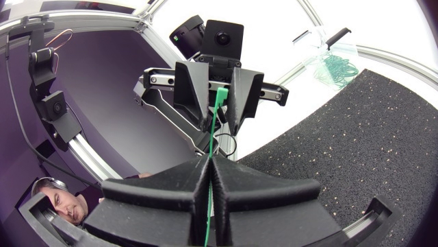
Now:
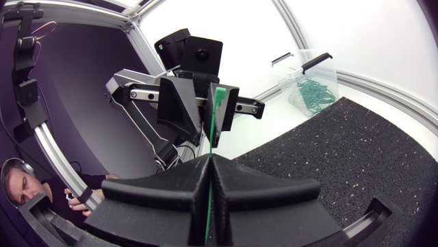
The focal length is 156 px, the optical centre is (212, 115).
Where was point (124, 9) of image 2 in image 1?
[133, 10]
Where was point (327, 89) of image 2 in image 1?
[349, 62]
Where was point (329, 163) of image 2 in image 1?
[364, 133]
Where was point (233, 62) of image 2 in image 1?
[253, 46]
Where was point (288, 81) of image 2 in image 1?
[310, 58]
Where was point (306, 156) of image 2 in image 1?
[342, 128]
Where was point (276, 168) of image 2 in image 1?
[317, 143]
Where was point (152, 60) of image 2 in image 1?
[173, 54]
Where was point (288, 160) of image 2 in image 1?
[326, 134]
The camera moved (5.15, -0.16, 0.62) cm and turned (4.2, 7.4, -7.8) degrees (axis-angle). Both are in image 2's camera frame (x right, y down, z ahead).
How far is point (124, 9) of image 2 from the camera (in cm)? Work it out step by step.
Same point in image 1: (133, 10)
Lens distortion: too large to triangulate
Depth ≈ 56.0 cm
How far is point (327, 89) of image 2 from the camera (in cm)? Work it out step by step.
Same point in image 1: (349, 62)
Lens distortion: too large to triangulate
Depth ≈ 39.7 cm
